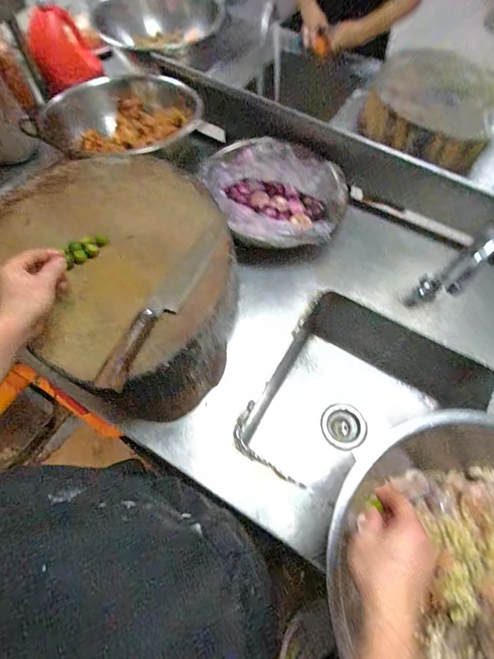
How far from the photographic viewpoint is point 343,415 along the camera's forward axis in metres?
0.965

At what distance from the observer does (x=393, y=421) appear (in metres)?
0.889

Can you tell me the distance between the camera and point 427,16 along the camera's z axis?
1176mm

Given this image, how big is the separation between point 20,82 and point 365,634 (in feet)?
4.767

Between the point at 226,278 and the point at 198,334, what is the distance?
0.108 meters

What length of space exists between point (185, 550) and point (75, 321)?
1.189 feet

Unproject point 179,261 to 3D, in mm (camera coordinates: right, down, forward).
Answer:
(-116, -117, 603)

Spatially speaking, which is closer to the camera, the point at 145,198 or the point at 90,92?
the point at 145,198

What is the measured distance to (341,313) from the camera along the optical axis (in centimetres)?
86.0

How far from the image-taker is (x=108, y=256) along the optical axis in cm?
61.4

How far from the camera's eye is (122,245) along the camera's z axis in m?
0.628

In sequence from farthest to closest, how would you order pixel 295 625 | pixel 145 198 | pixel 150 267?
pixel 145 198 → pixel 150 267 → pixel 295 625

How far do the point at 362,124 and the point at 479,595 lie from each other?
109.6 cm

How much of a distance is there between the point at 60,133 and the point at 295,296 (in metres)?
0.744

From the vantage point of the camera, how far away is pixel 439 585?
493 mm

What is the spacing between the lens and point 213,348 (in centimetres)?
61.9

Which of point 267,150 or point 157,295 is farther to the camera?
point 267,150

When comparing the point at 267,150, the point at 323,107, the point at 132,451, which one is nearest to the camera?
the point at 132,451

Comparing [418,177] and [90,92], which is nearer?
[418,177]

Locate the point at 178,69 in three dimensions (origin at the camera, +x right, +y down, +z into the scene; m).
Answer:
(-0.188, -0.714, 0.964)

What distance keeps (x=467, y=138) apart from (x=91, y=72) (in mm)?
1027

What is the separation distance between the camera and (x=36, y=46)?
895 mm

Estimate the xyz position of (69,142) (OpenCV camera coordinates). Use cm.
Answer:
(-46.4, -48.8, 91.3)
